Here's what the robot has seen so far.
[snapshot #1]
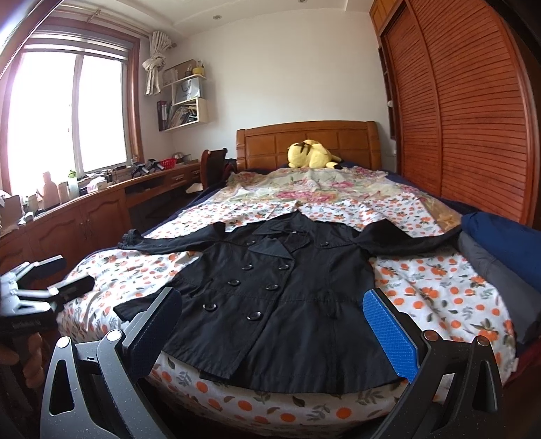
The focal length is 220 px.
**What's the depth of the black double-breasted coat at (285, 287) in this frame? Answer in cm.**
33 cm

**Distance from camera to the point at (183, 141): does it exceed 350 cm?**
nope

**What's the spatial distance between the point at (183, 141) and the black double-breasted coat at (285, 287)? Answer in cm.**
265 cm

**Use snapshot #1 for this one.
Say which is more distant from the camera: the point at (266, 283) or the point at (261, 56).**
the point at (261, 56)

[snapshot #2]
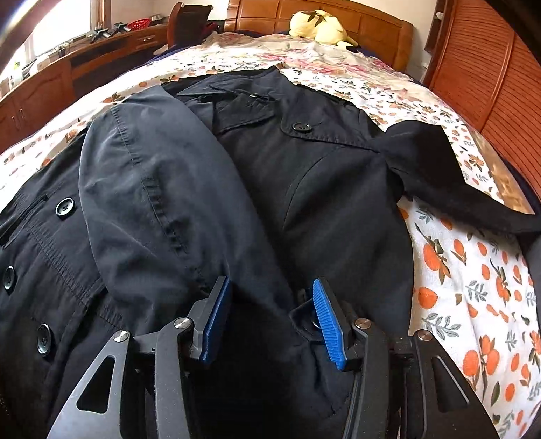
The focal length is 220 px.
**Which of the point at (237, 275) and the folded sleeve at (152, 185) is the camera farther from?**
the folded sleeve at (152, 185)

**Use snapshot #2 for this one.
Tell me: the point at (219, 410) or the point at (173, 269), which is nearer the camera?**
the point at (219, 410)

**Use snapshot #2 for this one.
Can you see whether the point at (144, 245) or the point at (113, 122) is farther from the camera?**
the point at (113, 122)

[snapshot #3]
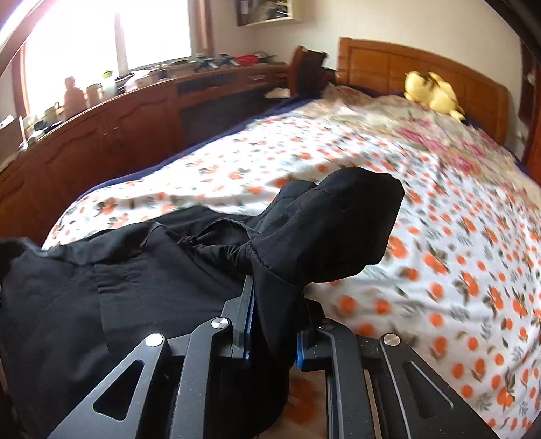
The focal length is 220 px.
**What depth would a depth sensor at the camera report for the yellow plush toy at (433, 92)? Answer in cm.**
101 cm

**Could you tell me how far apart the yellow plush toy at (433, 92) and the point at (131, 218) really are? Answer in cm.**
176 cm

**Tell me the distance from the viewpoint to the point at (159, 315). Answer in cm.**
15 cm

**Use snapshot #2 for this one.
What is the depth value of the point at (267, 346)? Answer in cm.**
10 cm

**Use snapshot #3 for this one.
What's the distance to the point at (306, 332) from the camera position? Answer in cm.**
8 cm

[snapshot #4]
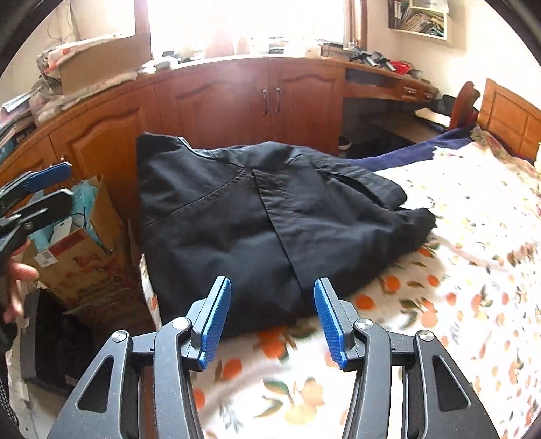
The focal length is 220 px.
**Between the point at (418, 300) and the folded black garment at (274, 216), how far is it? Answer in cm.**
19 cm

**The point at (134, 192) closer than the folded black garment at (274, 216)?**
nope

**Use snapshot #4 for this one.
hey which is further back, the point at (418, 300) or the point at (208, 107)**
the point at (208, 107)

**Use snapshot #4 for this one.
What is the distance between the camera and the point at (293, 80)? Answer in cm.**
71 cm

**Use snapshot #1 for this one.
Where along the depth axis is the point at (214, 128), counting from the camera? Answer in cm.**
236 cm

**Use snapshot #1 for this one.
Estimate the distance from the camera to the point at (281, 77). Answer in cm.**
199 cm

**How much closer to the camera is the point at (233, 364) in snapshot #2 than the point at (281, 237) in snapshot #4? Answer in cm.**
11 cm

